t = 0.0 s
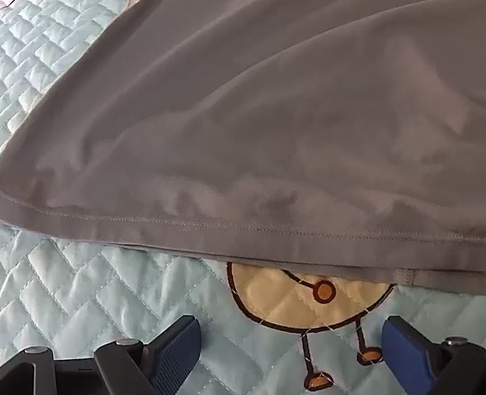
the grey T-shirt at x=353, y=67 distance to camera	204 mm.
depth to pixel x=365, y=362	149 mm.
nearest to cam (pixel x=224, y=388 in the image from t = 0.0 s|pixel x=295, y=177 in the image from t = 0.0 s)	Pixel x=224, y=388 in the image from t = 0.0 s.
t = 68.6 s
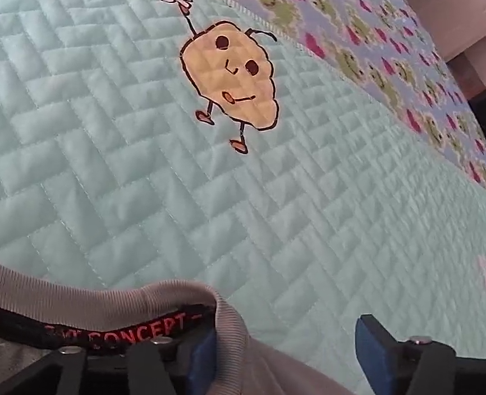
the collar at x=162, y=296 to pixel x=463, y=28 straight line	2449 mm.
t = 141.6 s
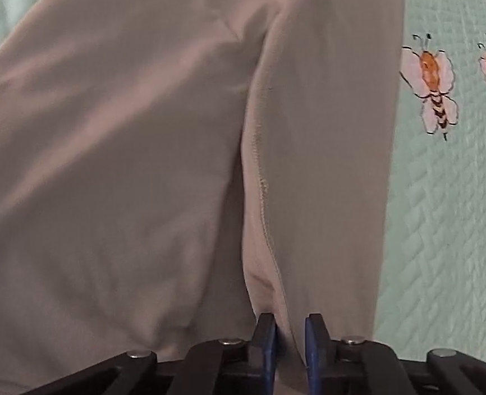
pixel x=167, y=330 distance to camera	149 mm.
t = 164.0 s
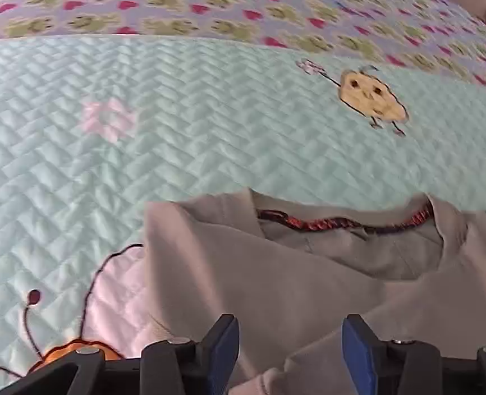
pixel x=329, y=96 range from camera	401 mm.
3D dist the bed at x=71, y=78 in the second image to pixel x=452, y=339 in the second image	293 mm.
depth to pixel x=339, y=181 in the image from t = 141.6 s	221 mm.
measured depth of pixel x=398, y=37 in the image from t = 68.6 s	678 mm.
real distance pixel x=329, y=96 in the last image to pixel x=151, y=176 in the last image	214 mm.
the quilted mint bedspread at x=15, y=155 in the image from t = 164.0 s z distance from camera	264 mm.
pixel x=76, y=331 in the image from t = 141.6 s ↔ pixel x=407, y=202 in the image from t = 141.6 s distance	247 mm.
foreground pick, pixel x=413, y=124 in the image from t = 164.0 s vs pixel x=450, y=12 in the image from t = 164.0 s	Pixel x=413, y=124 in the image from t = 164.0 s.
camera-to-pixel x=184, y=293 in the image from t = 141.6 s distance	156 mm.
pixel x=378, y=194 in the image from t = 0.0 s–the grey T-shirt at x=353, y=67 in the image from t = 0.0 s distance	75 mm.
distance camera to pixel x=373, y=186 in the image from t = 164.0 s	304 mm.
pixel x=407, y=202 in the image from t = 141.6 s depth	293 mm.
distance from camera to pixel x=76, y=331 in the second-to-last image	127 mm.
